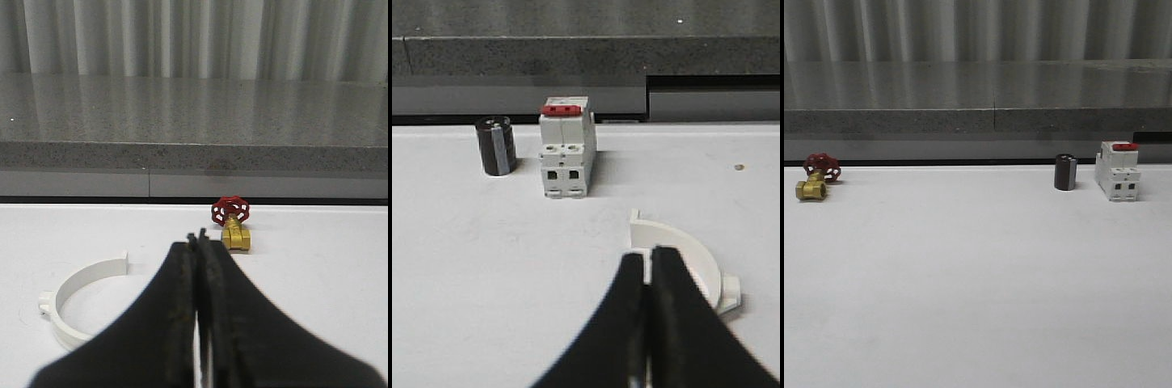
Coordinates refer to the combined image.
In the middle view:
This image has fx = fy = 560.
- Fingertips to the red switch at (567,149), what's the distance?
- Approximately 13 inches.
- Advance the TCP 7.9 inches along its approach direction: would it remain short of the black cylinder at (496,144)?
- Yes.
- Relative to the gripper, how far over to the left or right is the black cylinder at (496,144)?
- Roughly 5 inches to the left.
